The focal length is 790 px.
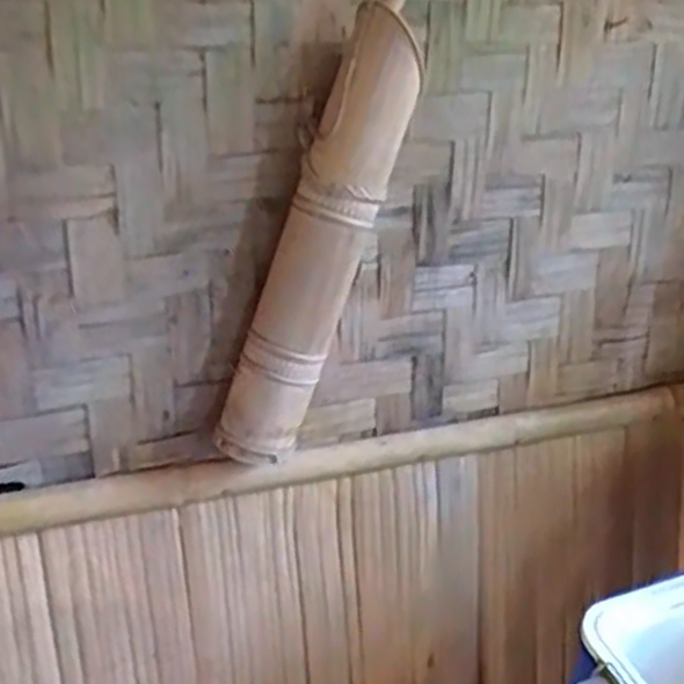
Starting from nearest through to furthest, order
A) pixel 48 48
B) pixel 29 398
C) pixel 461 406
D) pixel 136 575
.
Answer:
pixel 48 48 → pixel 29 398 → pixel 136 575 → pixel 461 406

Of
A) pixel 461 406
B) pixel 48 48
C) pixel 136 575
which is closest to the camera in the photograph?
pixel 48 48

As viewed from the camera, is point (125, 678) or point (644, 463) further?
point (644, 463)

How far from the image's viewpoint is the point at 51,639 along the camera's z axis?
2.637 feet

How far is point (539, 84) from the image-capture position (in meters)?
0.804

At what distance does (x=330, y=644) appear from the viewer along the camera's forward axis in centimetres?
90.7

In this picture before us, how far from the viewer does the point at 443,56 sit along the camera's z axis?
753 mm

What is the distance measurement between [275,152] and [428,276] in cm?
21.4

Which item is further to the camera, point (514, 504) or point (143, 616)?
point (514, 504)

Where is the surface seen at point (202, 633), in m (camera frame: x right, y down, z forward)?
(-0.151, 0.314, 0.862)

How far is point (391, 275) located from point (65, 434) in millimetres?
358

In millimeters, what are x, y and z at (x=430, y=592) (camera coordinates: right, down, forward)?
(103, 290, 922)

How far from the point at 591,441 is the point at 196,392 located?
1.568 ft

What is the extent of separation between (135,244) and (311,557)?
1.287 feet

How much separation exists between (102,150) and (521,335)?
48.6 cm

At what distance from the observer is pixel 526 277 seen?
2.872 ft

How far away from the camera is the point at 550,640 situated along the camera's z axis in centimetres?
99.4

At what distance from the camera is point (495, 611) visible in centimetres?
96.2

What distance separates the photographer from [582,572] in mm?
987

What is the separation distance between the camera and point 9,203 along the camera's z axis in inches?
26.39

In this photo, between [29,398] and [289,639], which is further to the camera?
[289,639]

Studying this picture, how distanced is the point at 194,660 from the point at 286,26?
0.653m

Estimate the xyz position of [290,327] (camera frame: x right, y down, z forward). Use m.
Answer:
(-0.047, -0.013, 0.719)
